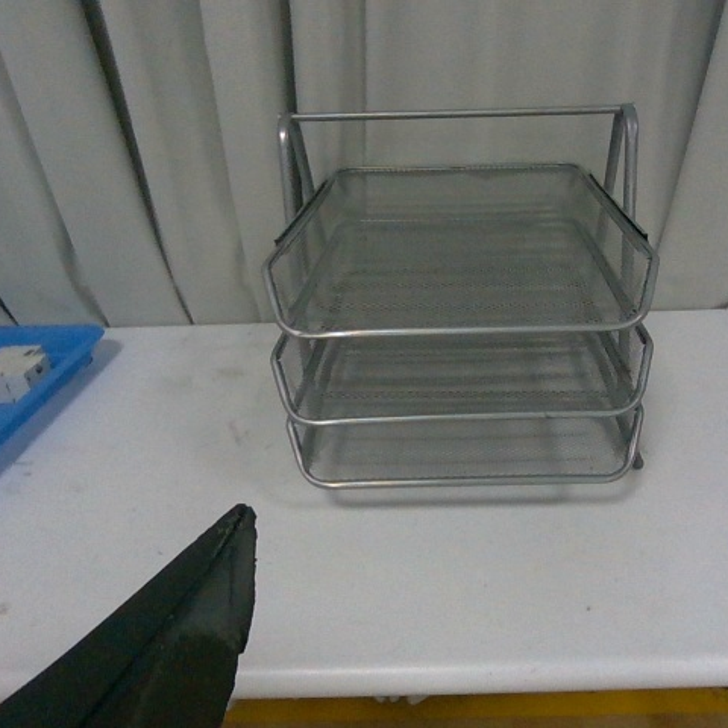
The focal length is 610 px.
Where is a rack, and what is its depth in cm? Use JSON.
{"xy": [508, 254], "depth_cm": 68.5}
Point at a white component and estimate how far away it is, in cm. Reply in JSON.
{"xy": [2, 378], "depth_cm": 59.0}
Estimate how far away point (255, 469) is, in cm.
50.9
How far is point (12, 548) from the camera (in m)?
0.441
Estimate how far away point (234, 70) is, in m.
0.571
